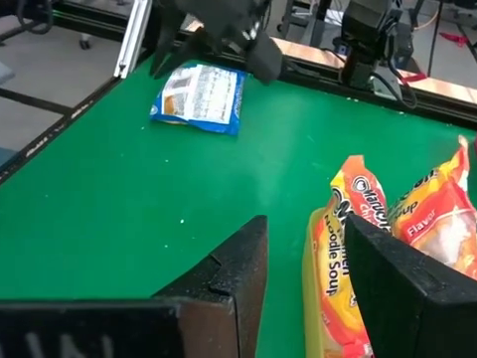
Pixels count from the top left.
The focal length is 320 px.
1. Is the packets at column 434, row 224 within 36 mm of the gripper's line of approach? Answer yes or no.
no
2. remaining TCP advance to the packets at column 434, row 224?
7.4 cm
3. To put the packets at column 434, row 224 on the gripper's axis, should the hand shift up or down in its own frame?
down
